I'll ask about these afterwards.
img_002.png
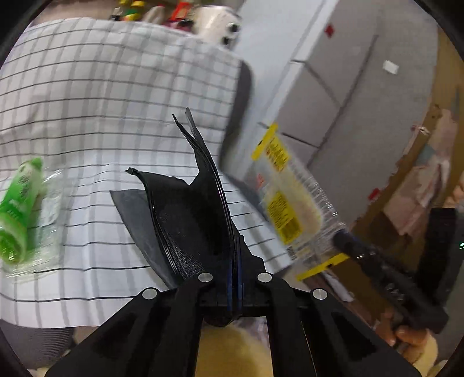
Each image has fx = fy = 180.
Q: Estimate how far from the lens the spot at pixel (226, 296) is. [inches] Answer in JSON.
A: {"value_in": 2.7}
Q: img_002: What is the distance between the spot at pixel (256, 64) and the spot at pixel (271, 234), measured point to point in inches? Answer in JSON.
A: {"value_in": 24.4}
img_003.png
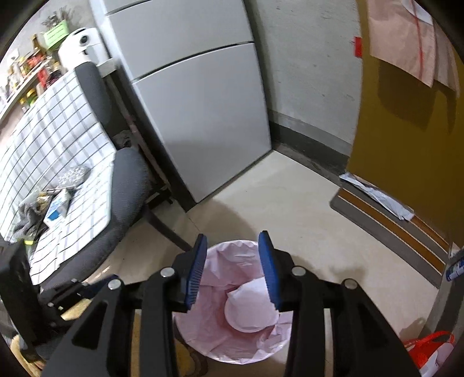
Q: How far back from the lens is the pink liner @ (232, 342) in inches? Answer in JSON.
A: {"value_in": 12.4}
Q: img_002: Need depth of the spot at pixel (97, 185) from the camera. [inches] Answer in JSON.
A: {"value_in": 10.5}
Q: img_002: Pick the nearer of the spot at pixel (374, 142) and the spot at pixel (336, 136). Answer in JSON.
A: {"value": "spot at pixel (374, 142)"}
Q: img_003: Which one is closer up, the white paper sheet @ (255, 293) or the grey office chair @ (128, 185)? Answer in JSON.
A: {"value": "grey office chair"}
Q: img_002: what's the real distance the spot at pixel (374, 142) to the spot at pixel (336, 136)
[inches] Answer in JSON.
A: {"value_in": 9.3}
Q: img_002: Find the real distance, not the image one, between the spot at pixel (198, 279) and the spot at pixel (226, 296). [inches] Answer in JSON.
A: {"value_in": 0.7}
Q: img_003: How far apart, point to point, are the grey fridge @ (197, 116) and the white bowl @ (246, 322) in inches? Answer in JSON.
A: {"value_in": 26.9}
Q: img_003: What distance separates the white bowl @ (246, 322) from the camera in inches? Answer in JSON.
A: {"value_in": 15.9}
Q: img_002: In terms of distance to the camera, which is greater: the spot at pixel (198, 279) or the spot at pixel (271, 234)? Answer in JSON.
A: {"value": "spot at pixel (271, 234)"}
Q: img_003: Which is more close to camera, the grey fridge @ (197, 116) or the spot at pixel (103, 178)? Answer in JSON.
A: {"value": "spot at pixel (103, 178)"}
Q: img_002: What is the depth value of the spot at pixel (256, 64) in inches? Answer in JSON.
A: {"value_in": 21.4}
